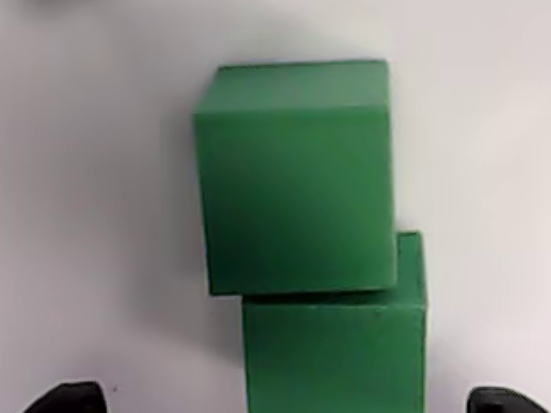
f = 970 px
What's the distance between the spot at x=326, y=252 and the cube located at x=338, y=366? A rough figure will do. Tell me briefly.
About 15 mm.
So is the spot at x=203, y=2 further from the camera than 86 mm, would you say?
Yes.
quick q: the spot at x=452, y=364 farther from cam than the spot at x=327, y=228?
Yes.
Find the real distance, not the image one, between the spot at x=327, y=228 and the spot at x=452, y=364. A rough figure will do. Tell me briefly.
roughly 35 mm
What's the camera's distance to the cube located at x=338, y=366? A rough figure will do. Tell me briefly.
I'd say 108 mm.
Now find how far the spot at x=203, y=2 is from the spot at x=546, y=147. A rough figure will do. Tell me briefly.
~44 mm
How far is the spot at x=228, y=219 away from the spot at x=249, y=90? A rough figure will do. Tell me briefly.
Roughly 14 mm.
